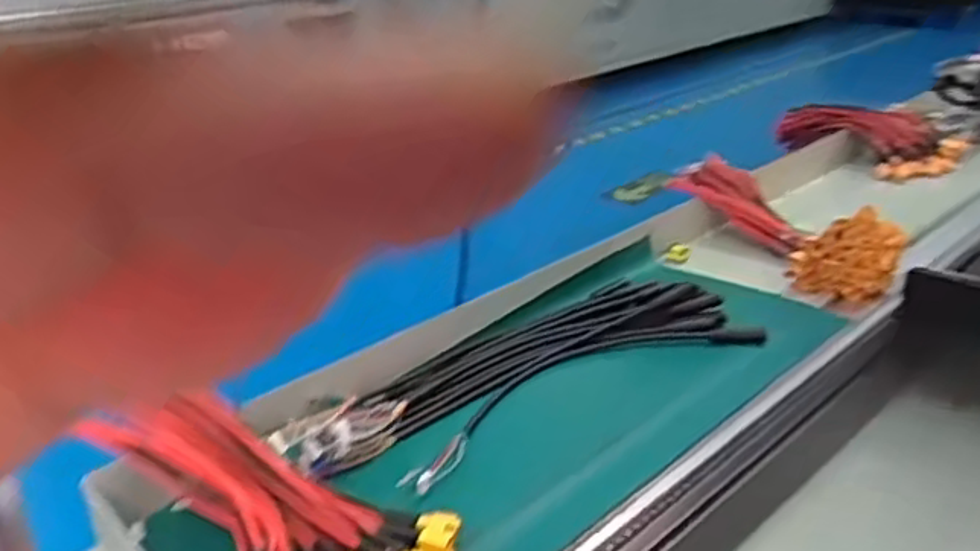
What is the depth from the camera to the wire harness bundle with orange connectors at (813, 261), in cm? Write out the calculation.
Edges: (666, 184), (899, 263)
Physical size across the line of sight ≈ 26.4 cm
Apparent size = √((899 - 666)² + (263 - 184)²) = 246 px
Focal length ≈ 900 px
Distance = focal length · physical size / apparent size = 900 · 26.4 / 246 = 96.6 cm
